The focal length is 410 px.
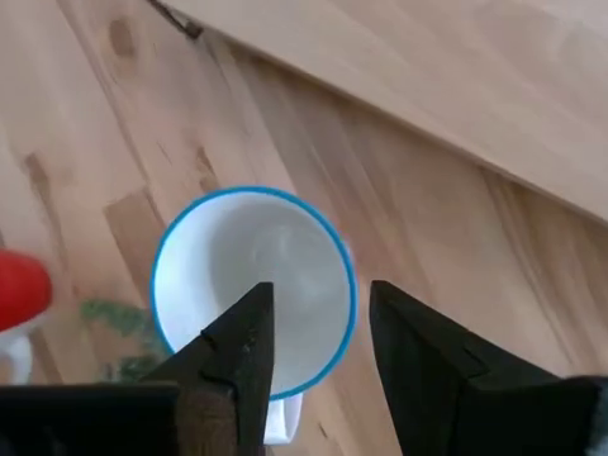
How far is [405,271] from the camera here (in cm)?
25.1

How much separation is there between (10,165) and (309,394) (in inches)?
10.86

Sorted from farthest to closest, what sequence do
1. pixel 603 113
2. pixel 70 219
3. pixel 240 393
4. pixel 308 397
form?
pixel 70 219 > pixel 308 397 > pixel 603 113 > pixel 240 393

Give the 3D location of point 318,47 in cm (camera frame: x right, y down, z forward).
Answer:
(0.8, -9.4, 21.3)

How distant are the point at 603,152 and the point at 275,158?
0.565 ft

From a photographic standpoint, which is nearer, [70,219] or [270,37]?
[270,37]

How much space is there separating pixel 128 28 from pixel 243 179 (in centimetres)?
13.6

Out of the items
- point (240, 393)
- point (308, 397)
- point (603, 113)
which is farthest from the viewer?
point (308, 397)

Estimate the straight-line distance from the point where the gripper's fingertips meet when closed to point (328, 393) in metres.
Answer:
0.176

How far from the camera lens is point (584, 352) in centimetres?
23.6

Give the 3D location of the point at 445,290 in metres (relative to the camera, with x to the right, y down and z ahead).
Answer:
(0.084, 0.038, 0.248)

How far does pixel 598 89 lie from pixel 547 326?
129 millimetres

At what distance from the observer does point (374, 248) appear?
254mm

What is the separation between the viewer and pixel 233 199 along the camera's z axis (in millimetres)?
157

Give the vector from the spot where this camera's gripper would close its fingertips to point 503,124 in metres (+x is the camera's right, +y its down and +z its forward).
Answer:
(0.090, -0.068, 0.090)

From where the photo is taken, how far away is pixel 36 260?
0.294 m

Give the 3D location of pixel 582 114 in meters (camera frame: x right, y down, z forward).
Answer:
(0.129, -0.053, 0.194)

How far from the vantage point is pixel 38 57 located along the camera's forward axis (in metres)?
0.290

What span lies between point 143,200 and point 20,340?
144 mm

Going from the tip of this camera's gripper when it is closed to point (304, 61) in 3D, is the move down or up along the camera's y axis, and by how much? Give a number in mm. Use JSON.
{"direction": "up", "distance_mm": 106}

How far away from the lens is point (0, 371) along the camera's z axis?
0.998 feet

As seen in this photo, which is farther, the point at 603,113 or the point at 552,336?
the point at 552,336

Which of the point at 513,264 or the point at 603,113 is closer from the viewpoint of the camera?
the point at 603,113

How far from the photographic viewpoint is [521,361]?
0.215 ft

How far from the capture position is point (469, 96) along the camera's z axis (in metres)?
0.201

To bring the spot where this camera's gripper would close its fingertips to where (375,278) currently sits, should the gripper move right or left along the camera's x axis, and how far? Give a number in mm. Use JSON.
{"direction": "right", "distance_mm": 38}

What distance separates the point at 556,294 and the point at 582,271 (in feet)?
0.061
